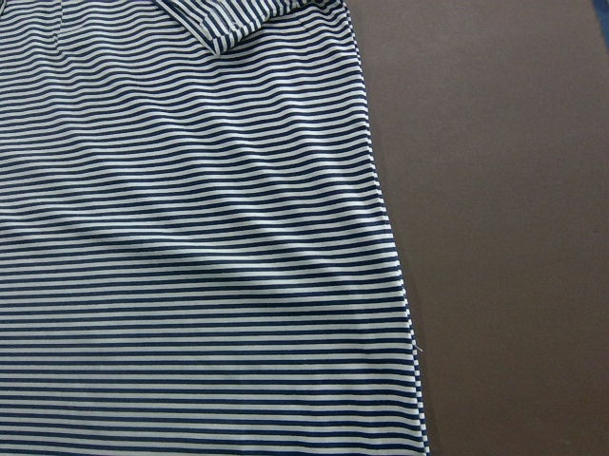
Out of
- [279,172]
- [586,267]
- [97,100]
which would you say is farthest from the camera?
[97,100]

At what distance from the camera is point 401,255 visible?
297 millimetres

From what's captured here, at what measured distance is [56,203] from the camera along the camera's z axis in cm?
35.0

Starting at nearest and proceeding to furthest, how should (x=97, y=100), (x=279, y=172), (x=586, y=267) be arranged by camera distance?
(x=586, y=267), (x=279, y=172), (x=97, y=100)

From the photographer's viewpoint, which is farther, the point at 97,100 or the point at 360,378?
the point at 97,100

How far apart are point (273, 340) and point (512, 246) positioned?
16.9 centimetres

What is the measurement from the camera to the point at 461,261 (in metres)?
0.289

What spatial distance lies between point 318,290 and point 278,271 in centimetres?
3.1

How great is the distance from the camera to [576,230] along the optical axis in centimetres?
28.0

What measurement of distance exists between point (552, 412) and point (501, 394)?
29 mm

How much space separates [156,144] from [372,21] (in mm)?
191

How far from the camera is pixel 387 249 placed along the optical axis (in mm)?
292

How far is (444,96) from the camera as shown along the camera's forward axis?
0.312 metres

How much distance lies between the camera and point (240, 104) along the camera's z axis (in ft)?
1.112

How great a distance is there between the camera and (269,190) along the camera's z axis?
32.0 cm

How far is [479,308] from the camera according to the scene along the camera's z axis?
11.08 inches

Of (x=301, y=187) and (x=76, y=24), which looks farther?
(x=76, y=24)

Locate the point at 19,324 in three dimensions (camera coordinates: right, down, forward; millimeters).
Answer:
(-219, 75, 336)

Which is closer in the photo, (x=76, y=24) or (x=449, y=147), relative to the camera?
(x=449, y=147)

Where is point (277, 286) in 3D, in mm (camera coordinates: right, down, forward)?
(-20, 41, 302)

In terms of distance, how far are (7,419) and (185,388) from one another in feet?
0.464

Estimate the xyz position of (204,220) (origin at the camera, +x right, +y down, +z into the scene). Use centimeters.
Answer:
(-7.5, -0.4, 32.6)

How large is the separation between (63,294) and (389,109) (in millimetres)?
281
